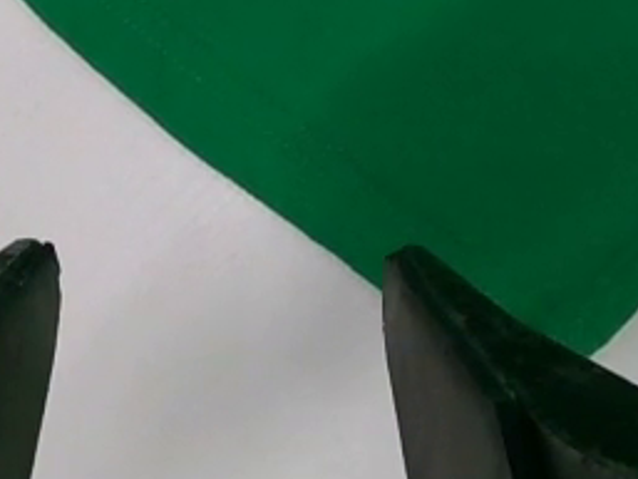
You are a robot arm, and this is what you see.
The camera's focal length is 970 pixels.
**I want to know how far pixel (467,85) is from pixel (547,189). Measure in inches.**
1.1 inches

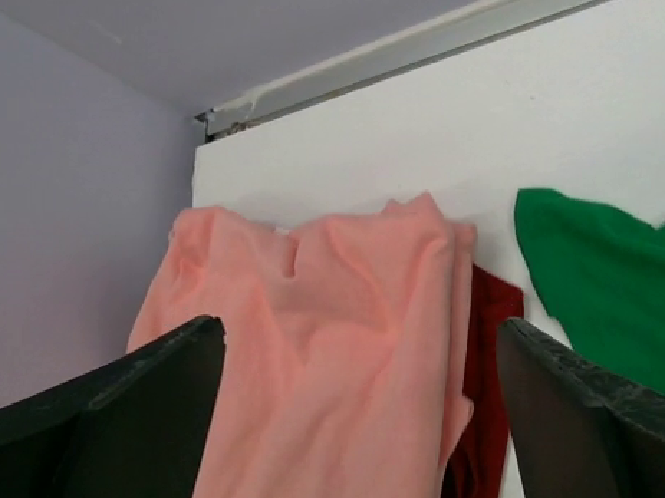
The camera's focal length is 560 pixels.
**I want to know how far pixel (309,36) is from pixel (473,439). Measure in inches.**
12.4 inches

